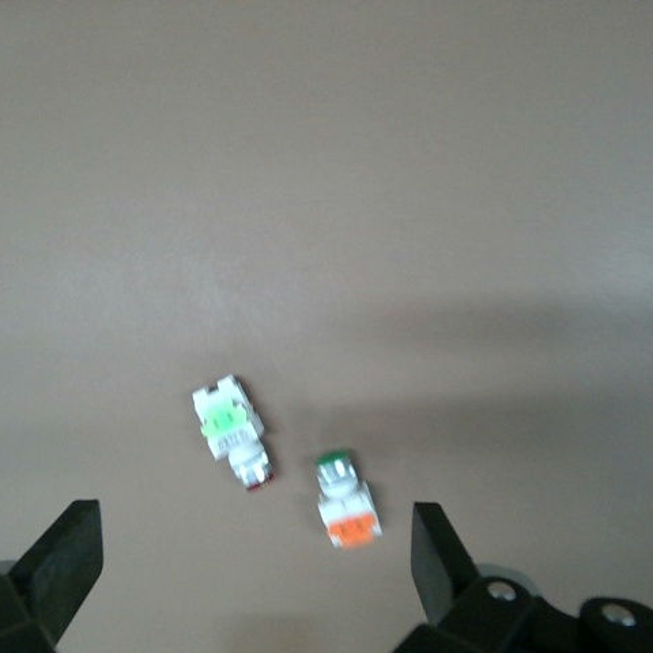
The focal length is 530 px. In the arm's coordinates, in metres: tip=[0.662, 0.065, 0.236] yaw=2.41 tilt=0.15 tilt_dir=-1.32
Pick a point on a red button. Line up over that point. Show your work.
Red button: at (229, 430)
Spot straight below the gripper: (316, 410)
Offset right in the image ≈ -0.064 m
Offset up in the image ≈ -0.011 m
Image right, in the arm's axes = (cos(yaw), sin(yaw)) = (cos(2.41), sin(2.41)) = (-0.744, 0.668)
Image up, in the arm's axes = (-sin(yaw), cos(yaw)) = (-0.668, -0.744)
Move = offset right · image right + offset up · image up = -0.064 · (-0.744, 0.668) + (-0.011) · (-0.668, -0.744) = (0.055, -0.035) m
New position = tip + move = (0.662, 0.065) + (0.055, -0.035) = (0.717, 0.030) m
Length of the move = √(0.055² + (-0.035)²) = 0.065 m
Lined up before the move (within 0.02 m)? 0.065 ≥ 0.02, so no
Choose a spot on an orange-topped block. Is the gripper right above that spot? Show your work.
Orange-topped block: at (347, 502)
Spot straight below the gripper: (316, 410)
Offset right in the image ≈ 0.023 m
Offset up in the image ≈ -0.064 m
Image right, in the arm's axes = (cos(yaw), sin(yaw)) = (cos(2.41), sin(2.41)) = (-0.744, 0.668)
Image up, in the arm's axes = (-sin(yaw), cos(yaw)) = (-0.668, -0.744)
Move = offset right · image right + offset up · image up = 0.023 · (-0.744, 0.668) + (-0.064) · (-0.668, -0.744) = (0.026, 0.063) m
New position = tip + move = (0.662, 0.065) + (0.026, 0.063) = (0.688, 0.128) m
Length of the move = √(0.026² + 0.063²) = 0.068 m
Lined up (within 0.02 m)? 0.068 ≥ 0.02, so no
